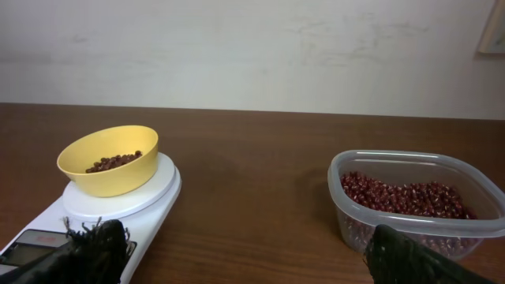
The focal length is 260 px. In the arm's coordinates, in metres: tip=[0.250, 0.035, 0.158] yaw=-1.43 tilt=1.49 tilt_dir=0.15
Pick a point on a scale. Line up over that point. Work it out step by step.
Scale: at (140, 207)
Going straight down, the gripper lands: below the image
Gap right in the image ≈ -0.139 m
Gap up in the image ≈ 0.161 m
Image right, in the arm's axes = (cos(yaw), sin(yaw)) = (cos(-1.43), sin(-1.43)) = (0.140, -0.990)
Image up, in the arm's axes = (-sin(yaw), cos(yaw)) = (0.990, 0.140)
Move = gap right × image right + gap up × image up = -0.139 × (0.140, -0.990) + 0.161 × (0.990, 0.140) = (0.140, 0.160) m
Target = tip + move = (0.250, 0.035) + (0.140, 0.160) = (0.390, 0.195) m
Distance to move = √(0.140² + 0.160²) = 0.213 m
Lined up already (within 0.02 m)? 0.213 ≥ 0.02, so no
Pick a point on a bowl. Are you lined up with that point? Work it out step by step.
Bowl: at (118, 140)
Going straight down, the gripper lands: below the image
Gap right in the image ≈ -0.203 m
Gap up in the image ≈ 0.263 m
Image right, in the arm's axes = (cos(yaw), sin(yaw)) = (cos(-1.43), sin(-1.43)) = (0.140, -0.990)
Image up, in the arm's axes = (-sin(yaw), cos(yaw)) = (0.990, 0.140)
Move = gap right × image right + gap up × image up = -0.203 × (0.140, -0.990) + 0.263 × (0.990, 0.140) = (0.232, 0.238) m
Target = tip + move = (0.250, 0.035) + (0.232, 0.238) = (0.482, 0.273) m
Distance to move = √(0.232² + 0.238²) = 0.332 m
Lined up (within 0.02 m)? 0.332 ≥ 0.02, so no
